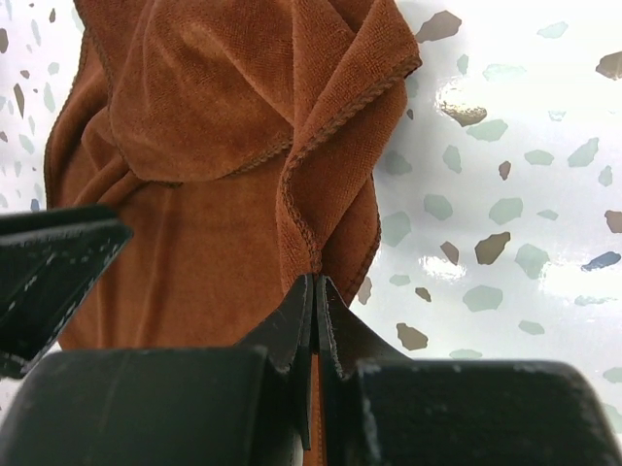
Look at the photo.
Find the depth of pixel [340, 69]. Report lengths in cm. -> 14.6 cm
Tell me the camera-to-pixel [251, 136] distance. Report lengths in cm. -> 20.5 cm
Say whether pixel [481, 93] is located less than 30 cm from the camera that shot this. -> yes
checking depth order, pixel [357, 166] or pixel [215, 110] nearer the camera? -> pixel [357, 166]
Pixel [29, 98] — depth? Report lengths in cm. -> 30.7 cm
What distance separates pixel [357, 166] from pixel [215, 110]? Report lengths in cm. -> 9.3 cm
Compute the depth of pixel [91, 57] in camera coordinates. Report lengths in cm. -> 25.8 cm
